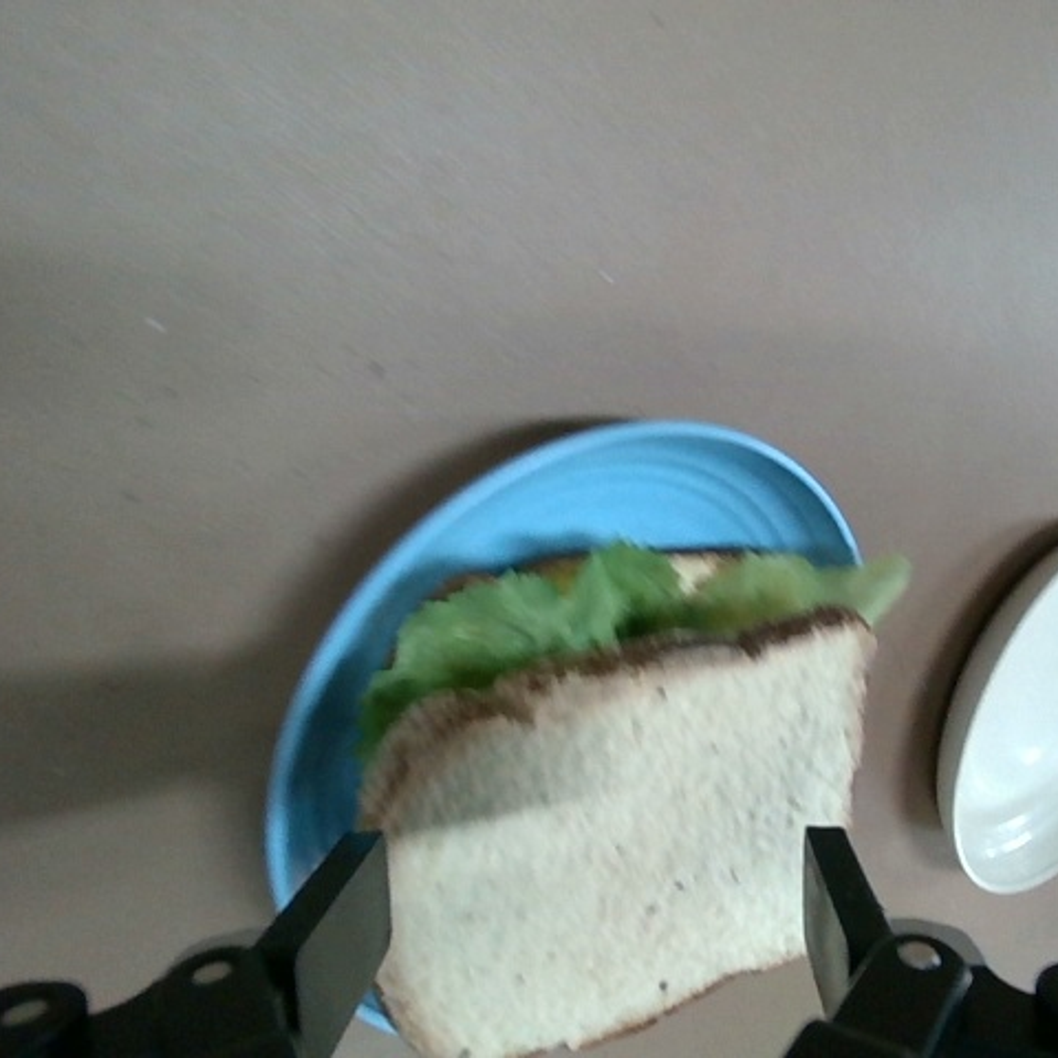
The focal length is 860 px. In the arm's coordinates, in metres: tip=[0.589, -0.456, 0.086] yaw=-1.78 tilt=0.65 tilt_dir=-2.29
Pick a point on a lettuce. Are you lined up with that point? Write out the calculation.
Lettuce: pixel (602, 600)
Going straight down, the gripper lands at: (553, 807)
Error right in the picture ≈ 0.036 m
Error up in the picture ≈ 0.021 m
Picture right, in the arm's axes = (cos(yaw), sin(yaw)) = (cos(-1.78), sin(-1.78)) = (-0.208, -0.978)
Picture up, in the arm's axes = (-sin(yaw), cos(yaw)) = (0.978, -0.208)
Move = error right × picture right + error up × picture up = 0.036 × (-0.208, -0.978) + 0.021 × (0.978, -0.208) = (0.013, -0.040) m
Target = tip + move = (0.589, -0.456) + (0.013, -0.040) = (0.602, -0.496) m
Distance to move = √(0.013² + (-0.040)²) = 0.042 m
Lined up (within 0.02 m)? 0.042 ≥ 0.02, so no
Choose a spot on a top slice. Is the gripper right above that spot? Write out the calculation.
Top slice: pixel (624, 818)
Going straight down, the gripper lands at: (553, 807)
Error right in the picture ≈ 0.015 m
Error up in the picture ≈ -0.009 m
Picture right, in the arm's axes = (cos(yaw), sin(yaw)) = (cos(-1.78), sin(-1.78)) = (-0.208, -0.978)
Picture up, in the arm's axes = (-sin(yaw), cos(yaw)) = (0.978, -0.208)
Move = error right × picture right + error up × picture up = 0.015 × (-0.208, -0.978) + (-0.009) × (0.978, -0.208) = (-0.012, -0.013) m
Target = tip + move = (0.589, -0.456) + (-0.012, -0.013) = (0.577, -0.469) m
Distance to move = √((-0.012)² + (-0.013)²) = 0.018 m
Lined up (within 0.02 m)? 0.018 < 0.02, so yes
